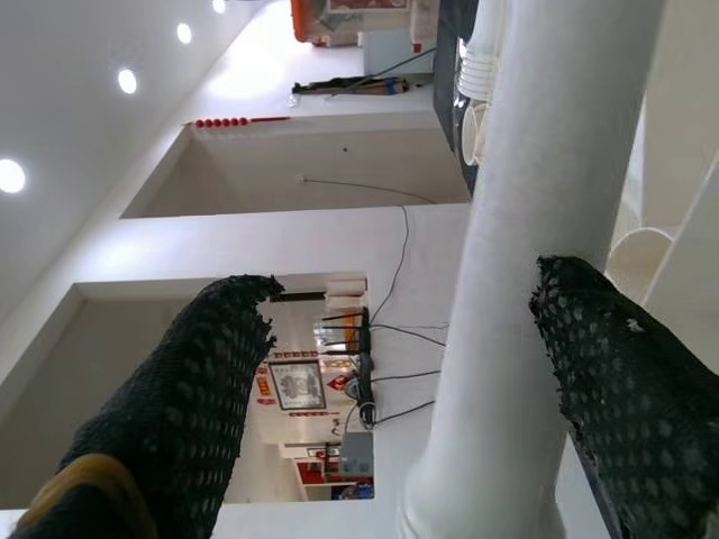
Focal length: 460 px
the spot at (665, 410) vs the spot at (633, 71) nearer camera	the spot at (665, 410)
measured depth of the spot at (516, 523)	10.6 centimeters
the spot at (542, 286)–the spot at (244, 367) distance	6.0 centimeters
